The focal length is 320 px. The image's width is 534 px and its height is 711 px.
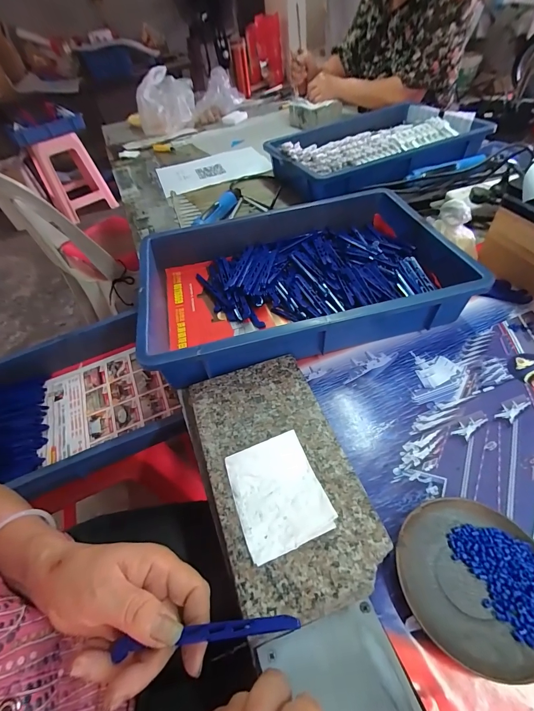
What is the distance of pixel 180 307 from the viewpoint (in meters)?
0.513

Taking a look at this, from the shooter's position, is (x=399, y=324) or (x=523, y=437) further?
(x=399, y=324)

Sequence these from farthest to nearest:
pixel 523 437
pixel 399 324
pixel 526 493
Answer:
1. pixel 399 324
2. pixel 523 437
3. pixel 526 493

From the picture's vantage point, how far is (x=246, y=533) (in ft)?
0.903

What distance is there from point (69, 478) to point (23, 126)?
8.283 ft

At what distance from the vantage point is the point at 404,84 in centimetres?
96.7

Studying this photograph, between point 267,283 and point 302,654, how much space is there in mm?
424

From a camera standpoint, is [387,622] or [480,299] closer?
[387,622]

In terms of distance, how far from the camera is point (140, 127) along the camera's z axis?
1.217m

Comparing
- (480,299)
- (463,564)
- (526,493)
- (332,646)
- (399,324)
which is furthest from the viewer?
(480,299)

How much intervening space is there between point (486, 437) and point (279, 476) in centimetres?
22.4

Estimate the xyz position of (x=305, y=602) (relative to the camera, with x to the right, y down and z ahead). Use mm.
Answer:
(29, 187, 244)

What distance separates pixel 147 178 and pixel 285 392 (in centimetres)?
86.4

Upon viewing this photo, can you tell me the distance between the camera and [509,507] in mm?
293

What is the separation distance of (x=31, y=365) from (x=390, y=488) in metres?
0.702

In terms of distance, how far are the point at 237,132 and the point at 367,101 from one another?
435mm

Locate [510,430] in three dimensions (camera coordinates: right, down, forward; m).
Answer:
(0.259, 0.080, 0.341)

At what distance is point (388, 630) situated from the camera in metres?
0.243

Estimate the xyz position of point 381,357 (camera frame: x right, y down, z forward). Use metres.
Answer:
(0.149, 0.003, 0.419)

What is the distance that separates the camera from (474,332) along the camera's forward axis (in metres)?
0.432

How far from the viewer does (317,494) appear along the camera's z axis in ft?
0.939

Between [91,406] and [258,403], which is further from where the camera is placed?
[91,406]

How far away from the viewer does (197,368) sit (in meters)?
0.373
